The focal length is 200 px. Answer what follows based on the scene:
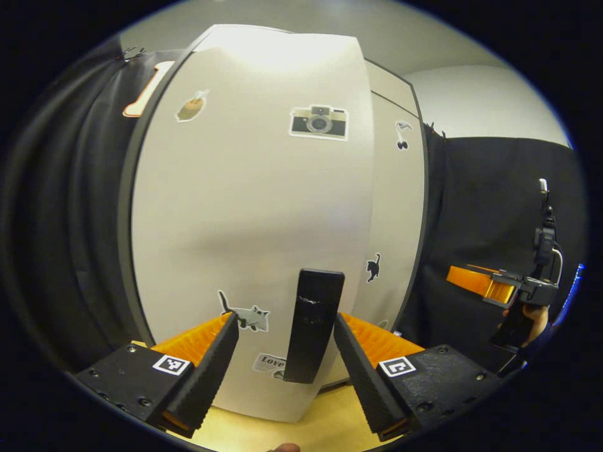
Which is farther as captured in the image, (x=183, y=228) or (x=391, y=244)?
(x=391, y=244)

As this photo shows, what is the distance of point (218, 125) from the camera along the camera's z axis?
0.151m

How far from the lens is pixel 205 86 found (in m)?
0.145

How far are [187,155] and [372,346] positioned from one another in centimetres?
21.8

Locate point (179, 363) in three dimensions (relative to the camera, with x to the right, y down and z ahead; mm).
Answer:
(-53, 71, 57)

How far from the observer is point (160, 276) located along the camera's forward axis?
154mm

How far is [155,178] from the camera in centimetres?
14.6

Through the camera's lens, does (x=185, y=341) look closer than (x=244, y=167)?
Yes

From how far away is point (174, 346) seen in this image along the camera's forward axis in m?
0.077

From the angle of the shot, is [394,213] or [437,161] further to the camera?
[437,161]

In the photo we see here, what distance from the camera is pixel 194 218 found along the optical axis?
0.154m

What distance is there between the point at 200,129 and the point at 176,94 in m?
0.068

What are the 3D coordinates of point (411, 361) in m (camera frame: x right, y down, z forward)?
(0.053, 0.071, 0.063)

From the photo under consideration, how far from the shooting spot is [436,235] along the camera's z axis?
0.967m

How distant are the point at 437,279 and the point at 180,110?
1256 millimetres

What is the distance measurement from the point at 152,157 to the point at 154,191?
0.039m

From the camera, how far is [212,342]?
0.298 ft
